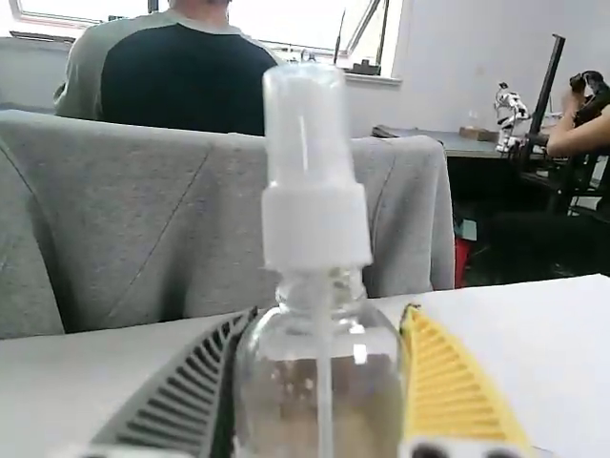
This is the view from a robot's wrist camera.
- pixel column 499, row 149 camera range: 7.1 feet
- pixel column 160, row 177/pixel column 390, row 58 closer to camera: Pixel column 160, row 177
- range to pixel column 377, row 105: 8.9 feet
- pixel column 319, row 40 observed depth: 8.3 feet
- pixel column 337, row 34 camera depth: 8.3 feet
